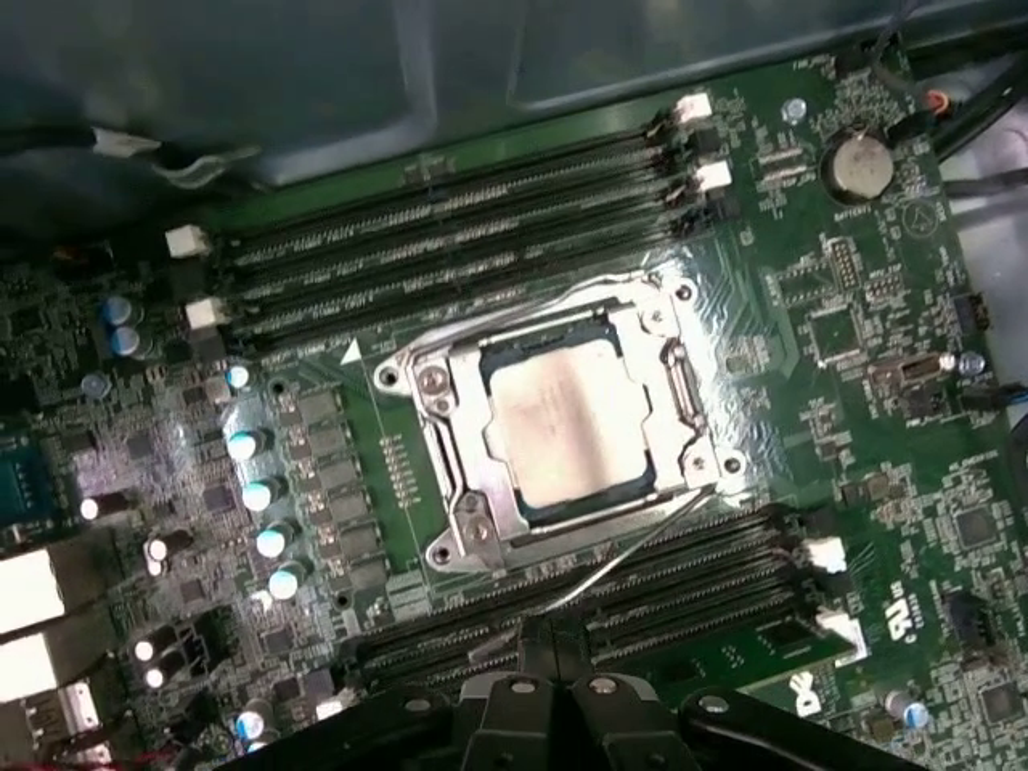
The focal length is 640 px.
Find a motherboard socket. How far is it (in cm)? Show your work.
Position in the image: (455, 423)
Endpoints: (431, 459), (696, 381)
Size in the image = sqrt((696 - 431)^2 + (459 - 381)^2) = 276 px
Physical size ≈ 8.3 cm
Depth = focal length * physical size / size in the image = 640 * 8.3 / 276 = 19.2 cm
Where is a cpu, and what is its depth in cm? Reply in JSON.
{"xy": [566, 423], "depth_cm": 18.8}
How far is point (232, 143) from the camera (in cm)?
16.3
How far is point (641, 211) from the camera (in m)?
0.20
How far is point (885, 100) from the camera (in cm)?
20.6
